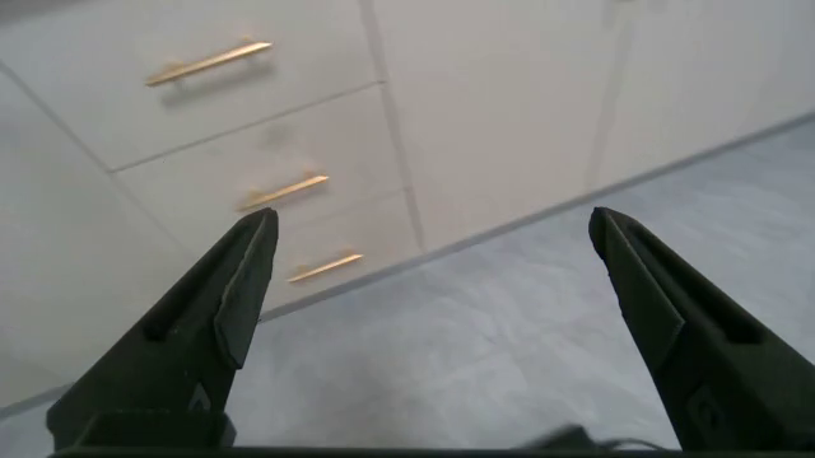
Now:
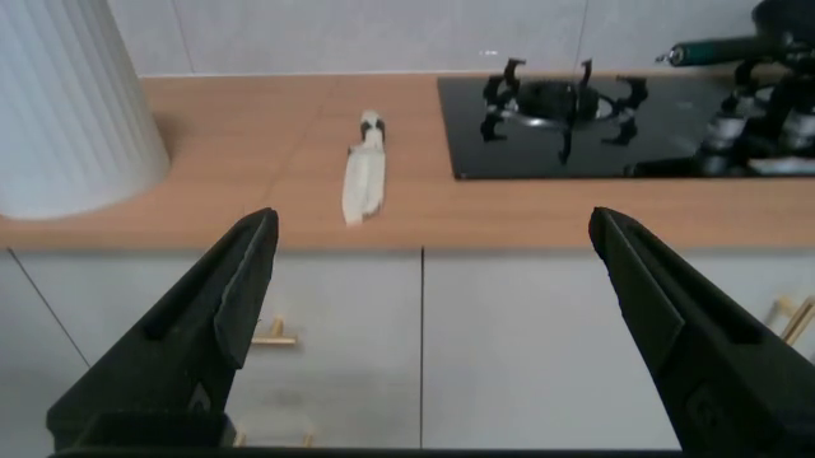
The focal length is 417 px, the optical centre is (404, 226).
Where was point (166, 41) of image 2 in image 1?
out of view
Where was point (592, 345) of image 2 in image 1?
[515, 27]
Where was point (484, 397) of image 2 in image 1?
[444, 119]
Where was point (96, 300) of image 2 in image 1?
[74, 92]
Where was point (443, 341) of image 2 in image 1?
[396, 56]
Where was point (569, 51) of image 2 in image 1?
out of view
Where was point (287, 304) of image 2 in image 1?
[253, 45]
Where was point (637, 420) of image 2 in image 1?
[566, 111]
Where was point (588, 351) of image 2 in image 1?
[513, 36]
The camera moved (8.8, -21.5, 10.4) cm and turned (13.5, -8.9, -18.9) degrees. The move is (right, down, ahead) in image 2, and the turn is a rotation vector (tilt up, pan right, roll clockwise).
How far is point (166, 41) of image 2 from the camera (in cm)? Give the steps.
In image 1: out of view, so can't triangulate
Estimated depth ≈ 84.2 cm
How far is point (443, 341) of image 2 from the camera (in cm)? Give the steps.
In image 1: (396, 56)
Lens distortion: small
Without the rotation = (396, 56) rotated by (-13.5, 8.9, 18.9) degrees = (496, 175)
Disparity in y = 175 - 341 = -166 px
Pixels from centre = 175 - 226 = -51 px
Depth = (focal length · move down - pixels from centre · move ahead) / disparity = (417 · (-21.5) - (-51) · 10.4) / (-166) = (-8965.5 - (-530.4)) / (-166) = -8435.1 / (-166) = 50.8 cm
